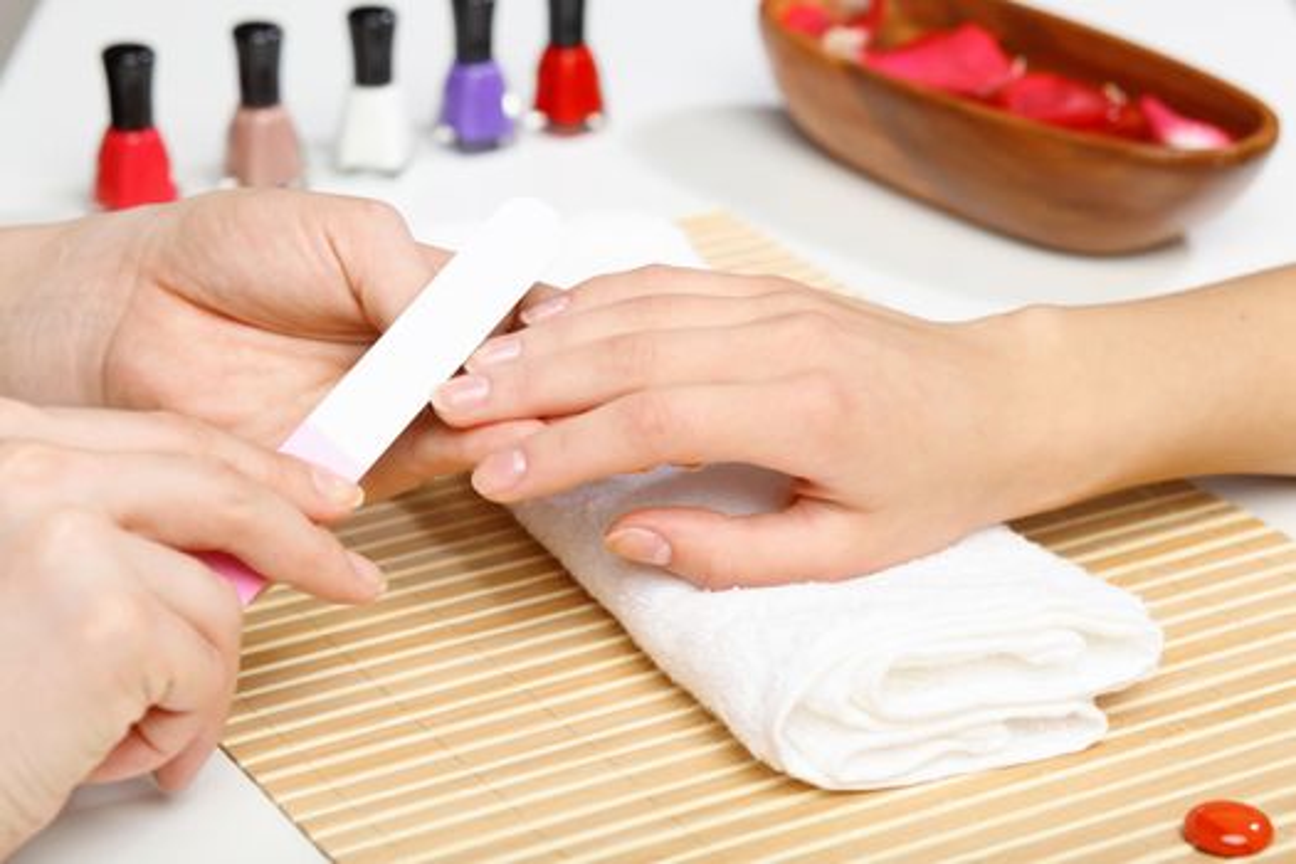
Prompt: For the nail polish bottle at (132, 134) and the nail file at (420, 351), whose distance to the camera is larger? Answer in a sentence.
Response: The nail polish bottle is further away.

Prompt: Work out whether the pink nail polish bottle at (262, 114) or the spot at pixel (667, 660) is the more distant one. Answer in a sentence.
Response: The pink nail polish bottle at (262, 114) is more distant.

Prompt: Is the black bottle cap at (129, 85) less than 0.74 meters from the camera? Answer yes or no.
Response: no

Prompt: is the camera less than 1.6 meters away from the folded white towel at (855, 638)
Answer yes or no.
Response: yes

Prompt: Ranking the spot at pixel (149, 527) and the spot at pixel (16, 137) by distance from the camera, which comes out farther? Answer in a sentence.
Response: The spot at pixel (16, 137) is further.

